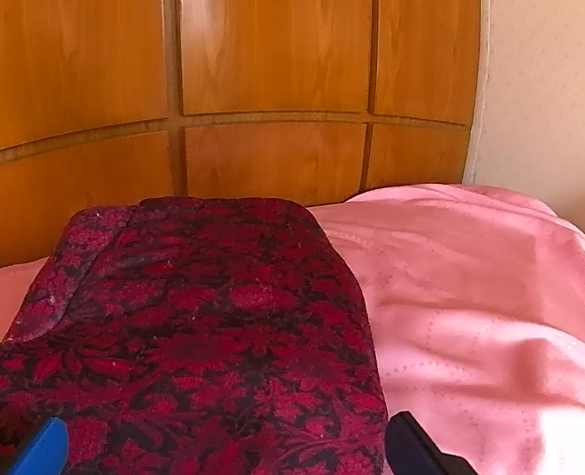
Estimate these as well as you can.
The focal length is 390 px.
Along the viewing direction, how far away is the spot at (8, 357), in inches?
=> 4.8 in
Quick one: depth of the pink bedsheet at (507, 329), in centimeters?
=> 35.3 cm
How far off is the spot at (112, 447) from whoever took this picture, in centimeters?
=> 11.0 cm
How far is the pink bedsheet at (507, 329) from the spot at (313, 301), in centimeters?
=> 27.6 cm
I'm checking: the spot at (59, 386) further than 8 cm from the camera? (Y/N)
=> Y
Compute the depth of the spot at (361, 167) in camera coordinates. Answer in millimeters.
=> 894 mm
